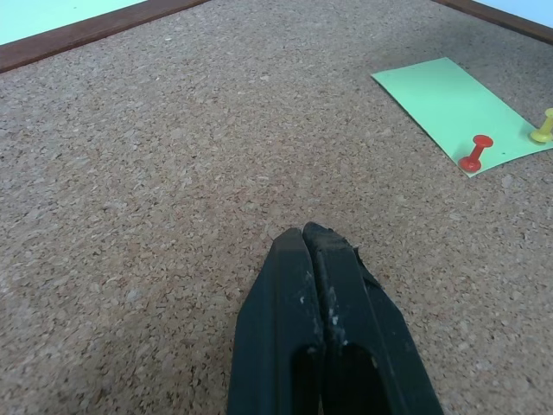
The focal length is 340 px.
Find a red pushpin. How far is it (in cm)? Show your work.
Pixel: (474, 153)
Opposite edges: (465, 171), (487, 136)
Span in the image = √((487 - 465)² + (171 - 136)²) = 41 px
Real span ≈ 1.5 cm
Distance from the camera = focal length × real span / span in the image = 340 × 1.5 / 41 = 12.4 cm
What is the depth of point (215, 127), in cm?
13.6
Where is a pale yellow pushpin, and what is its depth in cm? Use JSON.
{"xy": [544, 127], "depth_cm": 14.1}
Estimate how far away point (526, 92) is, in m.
0.170
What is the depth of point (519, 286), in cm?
10.3
